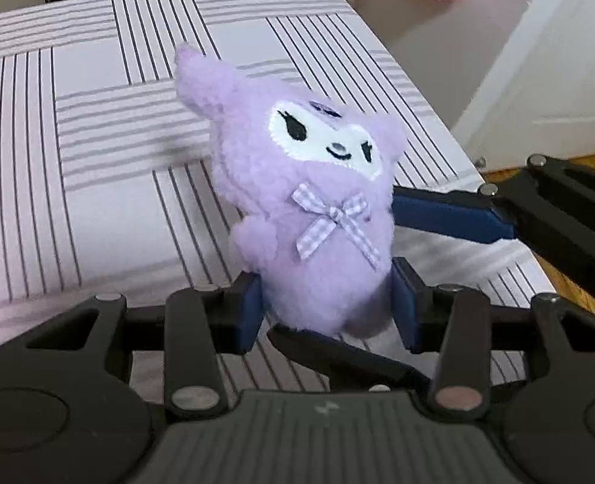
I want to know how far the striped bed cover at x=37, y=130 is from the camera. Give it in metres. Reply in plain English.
The striped bed cover at x=37, y=130 is at a depth of 0.237 m.

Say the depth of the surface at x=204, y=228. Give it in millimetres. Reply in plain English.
Seen from the camera, the surface at x=204, y=228 lies at a depth of 234 mm.

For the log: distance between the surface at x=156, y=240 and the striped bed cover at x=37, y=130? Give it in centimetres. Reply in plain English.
A straight line from the surface at x=156, y=240 to the striped bed cover at x=37, y=130 would be 10.9 cm long.

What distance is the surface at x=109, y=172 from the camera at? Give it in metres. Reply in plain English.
Looking through the camera, the surface at x=109, y=172 is about 0.237 m away.

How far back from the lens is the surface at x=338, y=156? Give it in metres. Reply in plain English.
Seen from the camera, the surface at x=338, y=156 lies at a depth of 0.145 m.

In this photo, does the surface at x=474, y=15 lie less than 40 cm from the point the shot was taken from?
No

